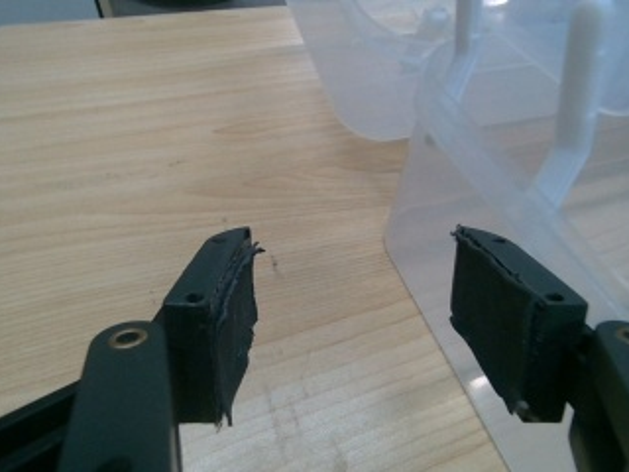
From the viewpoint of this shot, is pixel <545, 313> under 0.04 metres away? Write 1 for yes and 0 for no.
0
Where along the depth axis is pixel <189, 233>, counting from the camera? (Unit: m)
roughly 0.281 metres
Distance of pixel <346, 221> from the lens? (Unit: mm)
roughly 259 millimetres
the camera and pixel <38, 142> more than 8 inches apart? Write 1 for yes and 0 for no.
1
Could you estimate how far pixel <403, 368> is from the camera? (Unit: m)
roughly 0.199 metres
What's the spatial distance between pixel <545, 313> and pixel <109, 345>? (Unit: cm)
roughly 7.2 centimetres
